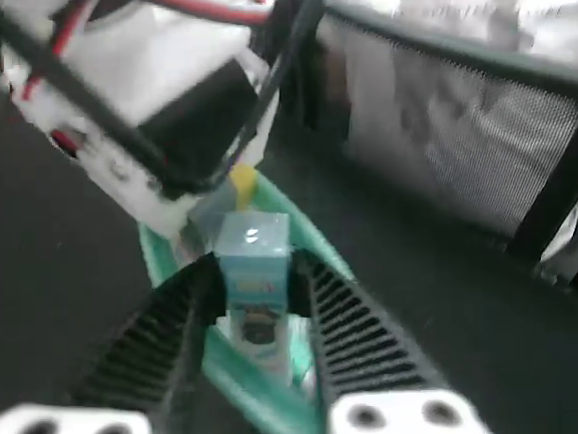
camera distance the point at (404, 251) minus the small box @ (253, 275): 0.31 metres.
Distance (the point at (85, 288), the point at (408, 292)): 0.26 metres.
the point at (281, 137)/the point at (19, 194) farther from lens: The point at (281, 137).
the point at (464, 367) depth estimate: 0.34 metres.
